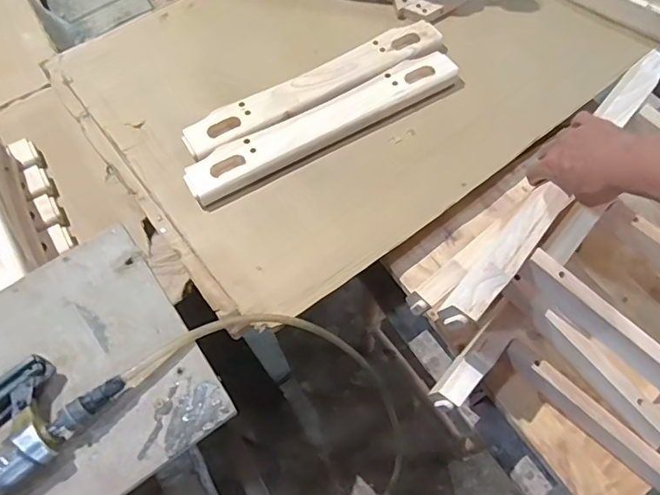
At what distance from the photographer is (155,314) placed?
0.54m

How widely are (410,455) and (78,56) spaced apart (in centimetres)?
123.5

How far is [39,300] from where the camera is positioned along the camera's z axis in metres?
0.56

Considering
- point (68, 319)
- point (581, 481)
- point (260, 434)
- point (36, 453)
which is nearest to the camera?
point (36, 453)

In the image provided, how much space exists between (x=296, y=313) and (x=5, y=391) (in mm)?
330

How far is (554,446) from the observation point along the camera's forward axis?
0.62 meters

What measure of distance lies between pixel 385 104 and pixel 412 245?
25.4 centimetres

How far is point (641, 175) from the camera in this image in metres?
0.47

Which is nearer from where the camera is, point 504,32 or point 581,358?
point 581,358

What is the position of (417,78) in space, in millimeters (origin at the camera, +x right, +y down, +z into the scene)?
(152, -294, 840)

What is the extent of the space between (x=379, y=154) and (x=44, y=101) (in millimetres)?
713

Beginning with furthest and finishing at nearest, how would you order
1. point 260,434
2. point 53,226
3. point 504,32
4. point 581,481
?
point 260,434 > point 504,32 > point 53,226 > point 581,481

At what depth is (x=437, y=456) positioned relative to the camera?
4.339ft

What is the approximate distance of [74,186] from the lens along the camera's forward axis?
919 millimetres

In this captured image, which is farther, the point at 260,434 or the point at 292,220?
the point at 260,434

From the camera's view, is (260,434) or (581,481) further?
(260,434)

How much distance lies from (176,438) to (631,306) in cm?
63.7

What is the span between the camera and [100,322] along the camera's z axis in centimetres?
54.3

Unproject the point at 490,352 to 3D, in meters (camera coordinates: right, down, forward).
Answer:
(0.200, 0.131, 0.600)

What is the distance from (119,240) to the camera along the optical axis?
1.931ft

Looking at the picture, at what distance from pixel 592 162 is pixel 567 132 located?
0.08 metres

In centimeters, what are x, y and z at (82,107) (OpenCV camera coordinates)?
(-43.7, -24.7, 86.3)

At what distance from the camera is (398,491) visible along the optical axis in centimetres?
131.3
